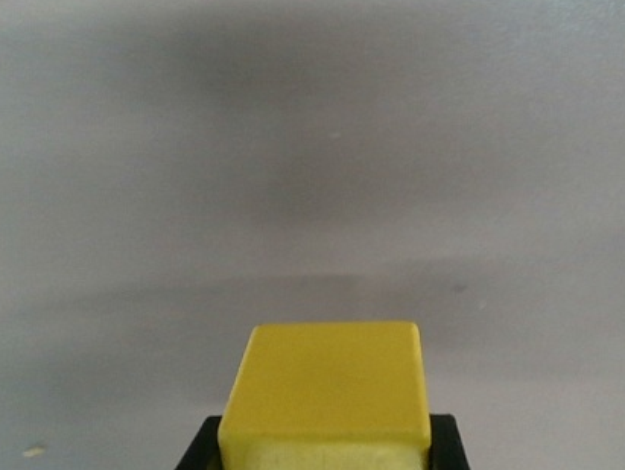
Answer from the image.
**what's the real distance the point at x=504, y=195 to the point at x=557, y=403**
roughly 9 cm

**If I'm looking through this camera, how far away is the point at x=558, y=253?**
roughly 21 cm

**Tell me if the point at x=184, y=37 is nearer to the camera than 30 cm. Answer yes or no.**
yes

